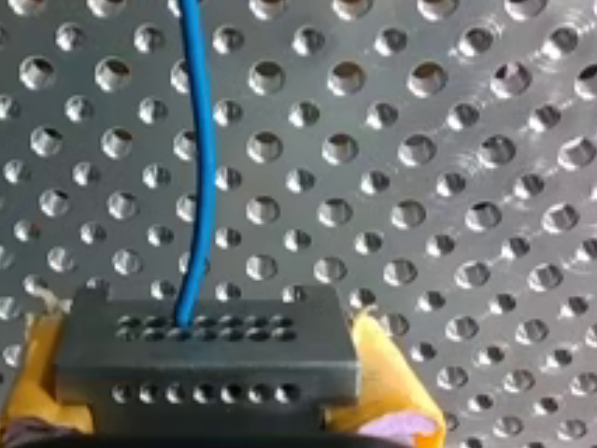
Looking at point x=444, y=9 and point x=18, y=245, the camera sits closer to point x=444, y=9.
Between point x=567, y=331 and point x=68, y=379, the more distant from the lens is point x=567, y=331.
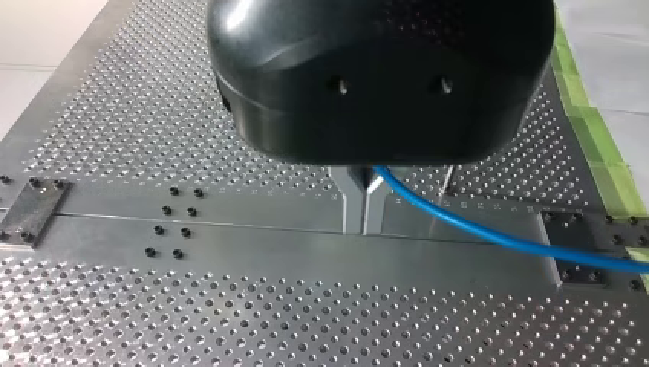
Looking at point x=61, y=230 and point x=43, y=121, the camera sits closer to point x=61, y=230.
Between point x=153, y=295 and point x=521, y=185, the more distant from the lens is point x=521, y=185.
